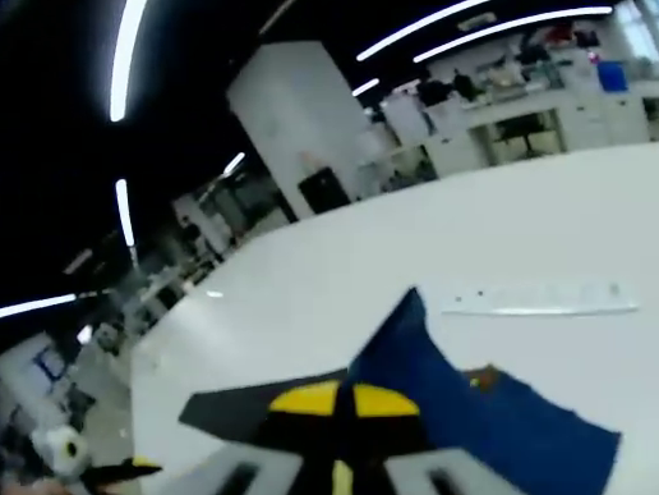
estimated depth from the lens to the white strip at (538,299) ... 26.5 centimetres
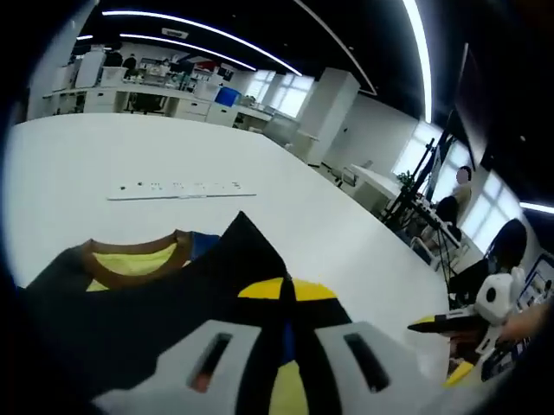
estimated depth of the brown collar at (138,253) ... 14.7 centimetres
